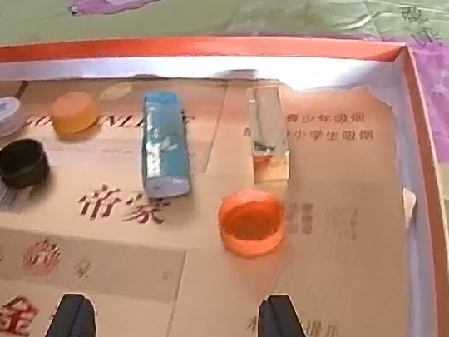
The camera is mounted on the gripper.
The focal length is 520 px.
Input: How wide is the orange cap at <252, 220>, for grasping purposes? Report lengths in cm. Format: JSON
Output: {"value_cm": 3.0}
Input: Estimate the camera's range to the orange cap at <252, 220>. Report lengths in cm. Format: JSON
Output: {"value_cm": 23.1}
